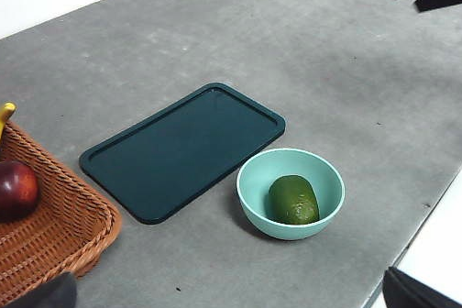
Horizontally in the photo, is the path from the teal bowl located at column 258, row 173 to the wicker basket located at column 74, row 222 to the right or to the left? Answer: Left.
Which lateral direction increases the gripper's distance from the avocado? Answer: Left.
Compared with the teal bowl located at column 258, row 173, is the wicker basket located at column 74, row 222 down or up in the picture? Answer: Down.
